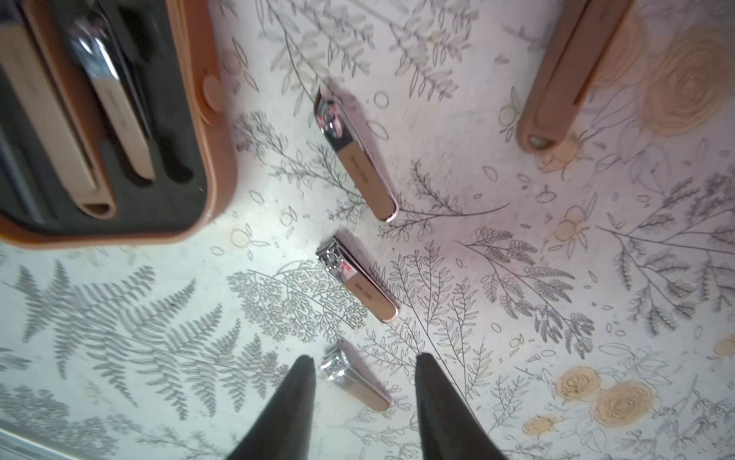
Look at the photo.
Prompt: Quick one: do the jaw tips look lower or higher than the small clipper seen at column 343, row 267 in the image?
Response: lower

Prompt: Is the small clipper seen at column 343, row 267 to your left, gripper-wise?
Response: yes

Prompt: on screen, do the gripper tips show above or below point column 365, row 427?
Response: above

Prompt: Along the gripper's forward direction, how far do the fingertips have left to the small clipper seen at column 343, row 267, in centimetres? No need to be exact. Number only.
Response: 4

